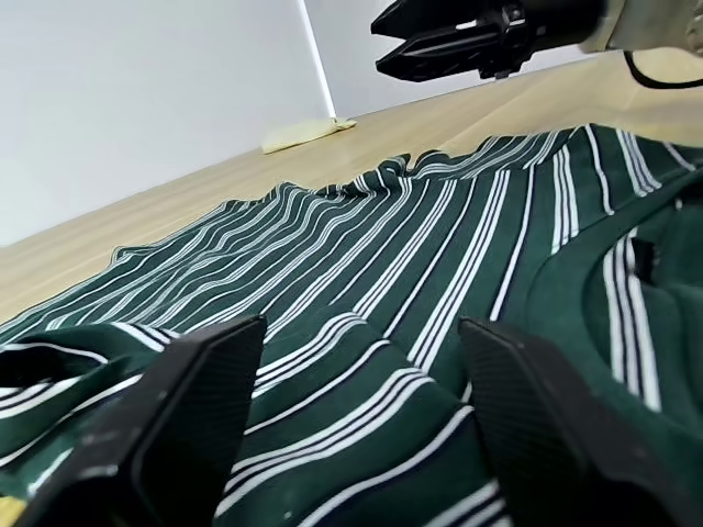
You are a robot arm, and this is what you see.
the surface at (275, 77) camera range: 83 centimetres
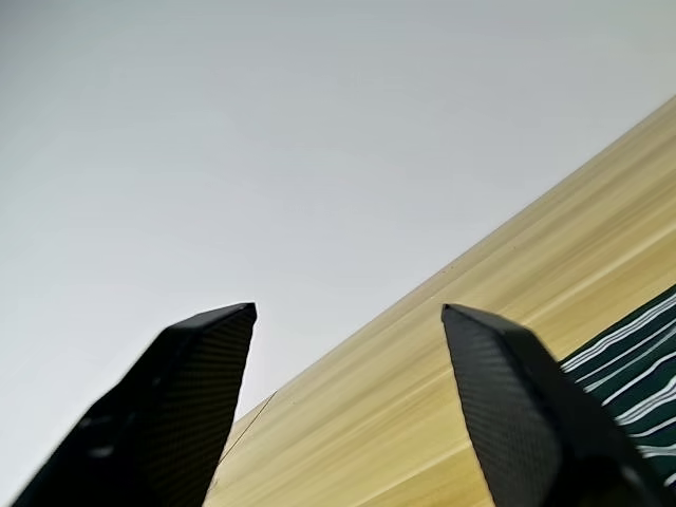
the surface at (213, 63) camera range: 56 centimetres
